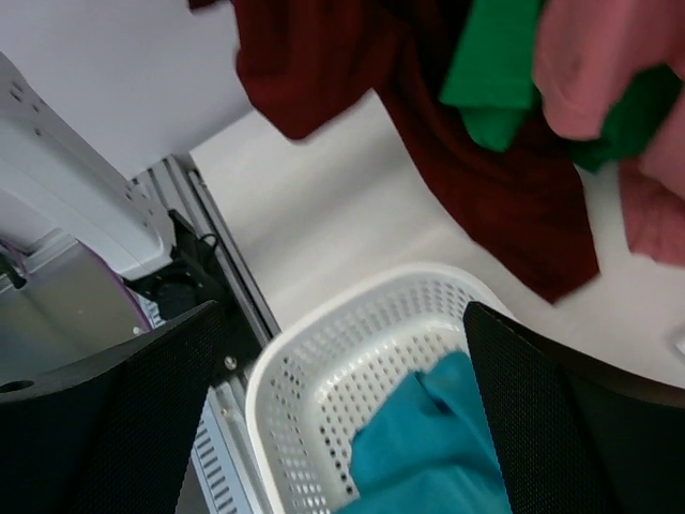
Align with the teal shirt at pixel (439, 455): left or right?
=> Easy: right.
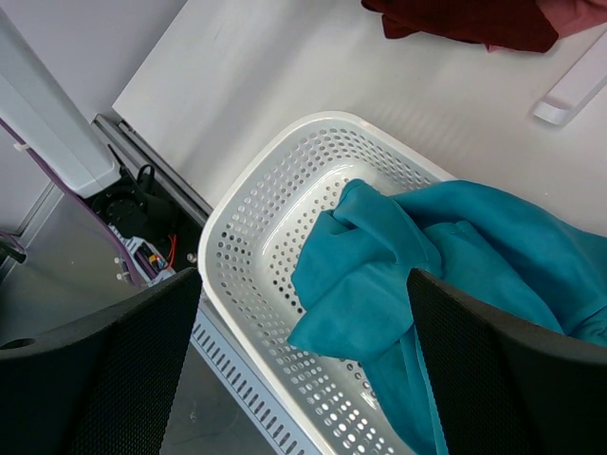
Align with the teal t-shirt at pixel (398, 275): left or right?
=> Easy: right.
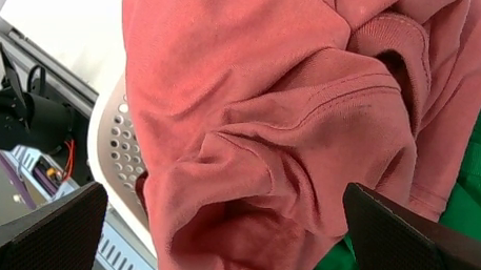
Align with the t-shirt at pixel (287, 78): left or right?
=> Easy: right.
